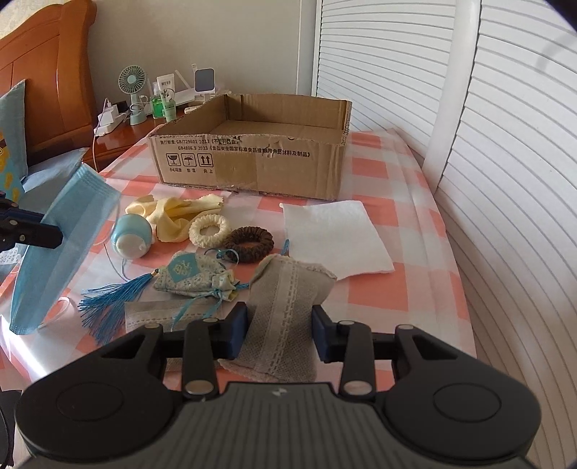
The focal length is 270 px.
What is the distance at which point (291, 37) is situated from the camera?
827 millimetres

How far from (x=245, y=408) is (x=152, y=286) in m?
0.202

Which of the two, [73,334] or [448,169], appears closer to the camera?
[73,334]

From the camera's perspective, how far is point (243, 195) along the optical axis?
0.335 metres

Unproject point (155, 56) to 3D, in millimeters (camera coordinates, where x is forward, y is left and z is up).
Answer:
(762, 475, 737)

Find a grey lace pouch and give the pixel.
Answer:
(285, 303)

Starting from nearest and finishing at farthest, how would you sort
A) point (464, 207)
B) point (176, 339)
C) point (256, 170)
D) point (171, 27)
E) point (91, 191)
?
point (176, 339)
point (91, 191)
point (256, 170)
point (464, 207)
point (171, 27)

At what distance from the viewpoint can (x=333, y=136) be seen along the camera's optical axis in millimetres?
449

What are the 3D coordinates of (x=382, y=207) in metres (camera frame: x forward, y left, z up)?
(0.315, -0.129, 0.049)

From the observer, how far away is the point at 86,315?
0.204 metres

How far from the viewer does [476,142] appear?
287mm

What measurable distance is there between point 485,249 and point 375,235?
0.672 feet

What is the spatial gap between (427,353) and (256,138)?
26.7 centimetres

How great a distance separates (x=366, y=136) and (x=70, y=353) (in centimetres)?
57.2

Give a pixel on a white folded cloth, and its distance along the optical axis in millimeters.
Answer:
(335, 235), 277 millimeters

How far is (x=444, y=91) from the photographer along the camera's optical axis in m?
0.312

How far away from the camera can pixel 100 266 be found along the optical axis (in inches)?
9.99

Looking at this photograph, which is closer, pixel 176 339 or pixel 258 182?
pixel 176 339

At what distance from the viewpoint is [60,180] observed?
567 millimetres

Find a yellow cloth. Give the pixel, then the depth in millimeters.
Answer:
[173,213], 277 millimeters
